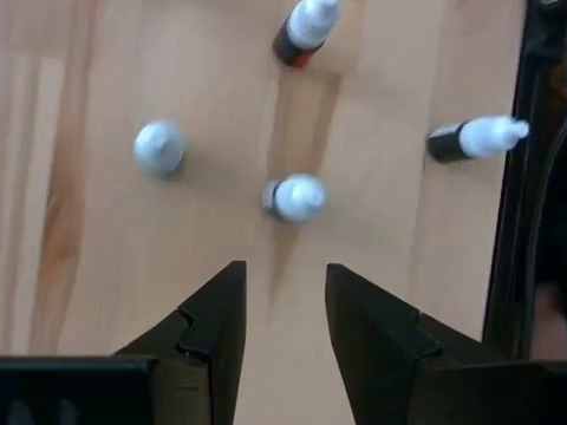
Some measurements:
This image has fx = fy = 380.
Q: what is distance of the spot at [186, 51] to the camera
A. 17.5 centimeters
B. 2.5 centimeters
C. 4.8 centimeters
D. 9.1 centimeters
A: A
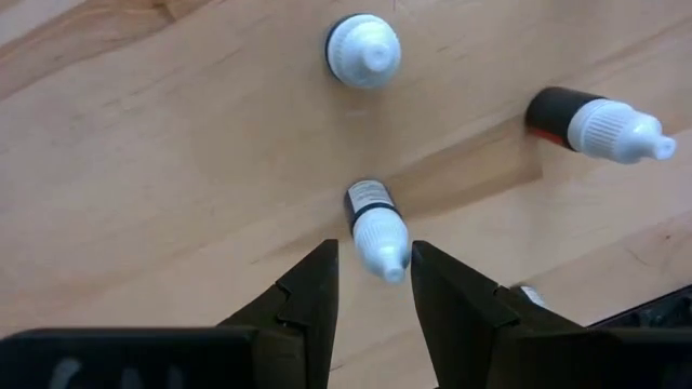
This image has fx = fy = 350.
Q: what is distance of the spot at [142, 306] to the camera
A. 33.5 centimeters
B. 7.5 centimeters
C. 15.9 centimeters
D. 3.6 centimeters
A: C
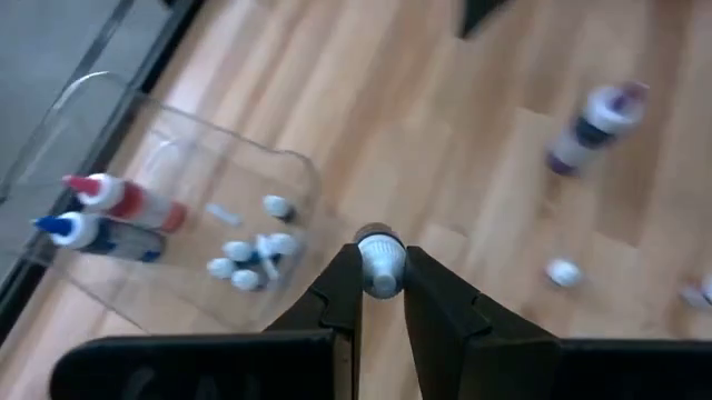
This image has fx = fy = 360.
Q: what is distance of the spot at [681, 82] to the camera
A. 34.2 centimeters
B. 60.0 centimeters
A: A
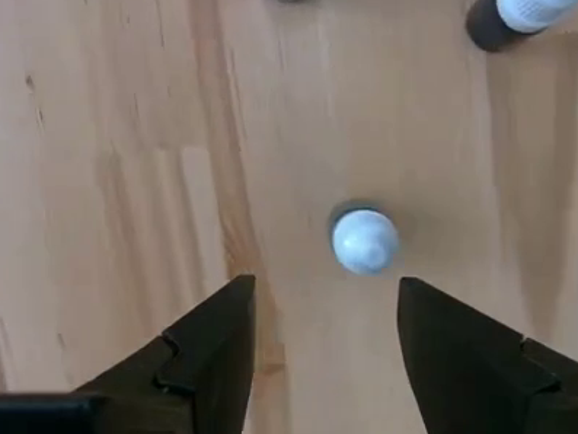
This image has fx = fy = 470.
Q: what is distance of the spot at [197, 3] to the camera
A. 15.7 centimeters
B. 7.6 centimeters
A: A
